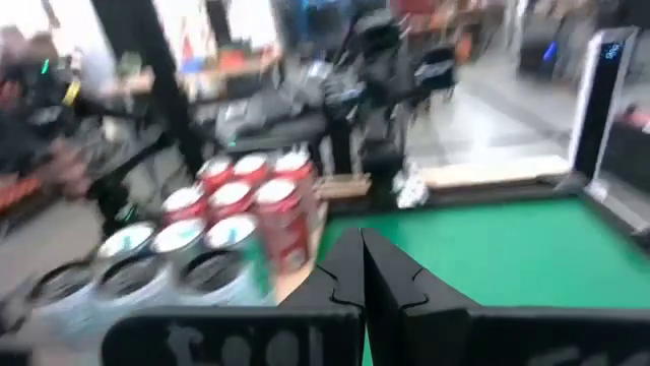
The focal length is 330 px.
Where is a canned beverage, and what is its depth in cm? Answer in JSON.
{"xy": [278, 207], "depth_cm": 42.7}
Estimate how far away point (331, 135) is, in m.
1.066
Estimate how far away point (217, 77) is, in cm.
291.0
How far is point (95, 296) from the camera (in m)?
0.267
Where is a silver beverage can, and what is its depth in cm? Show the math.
Position in the image: (62, 324)
Edge pixels: (57, 267), (61, 344)
Size in the image = sqrt((61 - 57)^2 + (344 - 267)^2) = 77 px
Physical size ≈ 6.6 cm
Depth = focal length * physical size / size in the image = 330 * 6.6 / 77 = 28.3 cm
